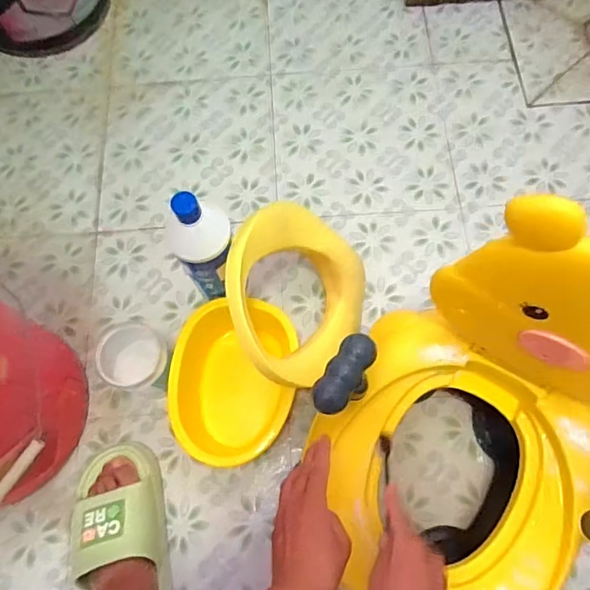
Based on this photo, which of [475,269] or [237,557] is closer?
[475,269]

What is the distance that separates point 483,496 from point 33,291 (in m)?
0.722

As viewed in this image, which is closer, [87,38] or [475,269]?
[475,269]

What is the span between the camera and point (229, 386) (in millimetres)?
704

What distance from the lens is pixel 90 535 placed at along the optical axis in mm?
568

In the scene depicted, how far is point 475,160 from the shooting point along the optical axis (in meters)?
0.816

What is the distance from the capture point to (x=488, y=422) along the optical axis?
0.657 meters

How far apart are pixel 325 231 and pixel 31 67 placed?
2.259 feet

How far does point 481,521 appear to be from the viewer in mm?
625

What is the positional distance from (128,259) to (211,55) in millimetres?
437

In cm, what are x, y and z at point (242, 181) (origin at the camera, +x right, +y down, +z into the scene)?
(-8.9, -19.2, 80.8)

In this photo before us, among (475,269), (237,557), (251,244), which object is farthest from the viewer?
(237,557)

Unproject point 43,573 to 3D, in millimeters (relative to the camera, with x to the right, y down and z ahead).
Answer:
(-331, 366, 625)

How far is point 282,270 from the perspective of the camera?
753mm

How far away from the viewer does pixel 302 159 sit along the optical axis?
814 mm

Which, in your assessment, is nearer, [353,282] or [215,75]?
[353,282]

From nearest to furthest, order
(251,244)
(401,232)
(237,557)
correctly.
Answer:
(251,244) < (237,557) < (401,232)

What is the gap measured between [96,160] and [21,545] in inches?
23.79

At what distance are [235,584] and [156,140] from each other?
708 millimetres

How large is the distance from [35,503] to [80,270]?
0.341 m

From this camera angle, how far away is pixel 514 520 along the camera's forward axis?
0.497 metres

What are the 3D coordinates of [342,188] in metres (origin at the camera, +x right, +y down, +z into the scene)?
(0.079, -0.179, 0.798)

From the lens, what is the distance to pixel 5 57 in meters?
0.897
